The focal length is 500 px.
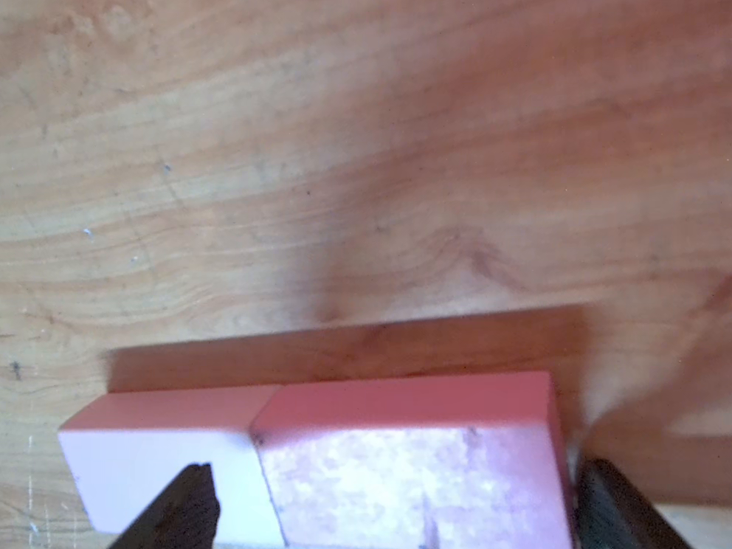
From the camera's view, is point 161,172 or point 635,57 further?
point 161,172

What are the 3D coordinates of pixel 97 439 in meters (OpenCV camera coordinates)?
(-0.063, 0.035, 0.128)

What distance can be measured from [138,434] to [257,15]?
9.0cm

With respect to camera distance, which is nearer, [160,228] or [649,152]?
[649,152]

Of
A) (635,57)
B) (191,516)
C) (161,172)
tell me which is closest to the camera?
(635,57)

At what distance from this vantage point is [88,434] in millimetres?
129

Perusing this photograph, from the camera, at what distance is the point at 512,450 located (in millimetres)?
88

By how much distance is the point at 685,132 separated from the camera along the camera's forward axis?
0.246 ft

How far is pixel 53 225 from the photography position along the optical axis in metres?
0.135

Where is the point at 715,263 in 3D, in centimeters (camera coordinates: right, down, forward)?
(5.9, -0.2, 8.0)

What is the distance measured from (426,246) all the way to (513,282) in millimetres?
18

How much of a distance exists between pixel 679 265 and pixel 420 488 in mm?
61

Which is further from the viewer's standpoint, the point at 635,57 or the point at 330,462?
the point at 330,462

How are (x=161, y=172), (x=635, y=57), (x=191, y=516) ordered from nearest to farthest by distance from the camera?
(x=635, y=57), (x=191, y=516), (x=161, y=172)

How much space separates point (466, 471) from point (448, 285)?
1.25 inches

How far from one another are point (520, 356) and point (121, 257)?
98 mm

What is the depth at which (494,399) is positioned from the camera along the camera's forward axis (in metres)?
0.093

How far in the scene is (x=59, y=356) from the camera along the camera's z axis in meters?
0.153

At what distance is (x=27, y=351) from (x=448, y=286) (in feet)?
0.432

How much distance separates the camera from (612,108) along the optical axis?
78 millimetres

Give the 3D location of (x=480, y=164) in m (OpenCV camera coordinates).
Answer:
(0.021, -0.019, 0.089)

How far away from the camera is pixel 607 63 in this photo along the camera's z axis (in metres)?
0.076

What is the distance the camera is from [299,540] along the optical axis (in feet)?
0.379
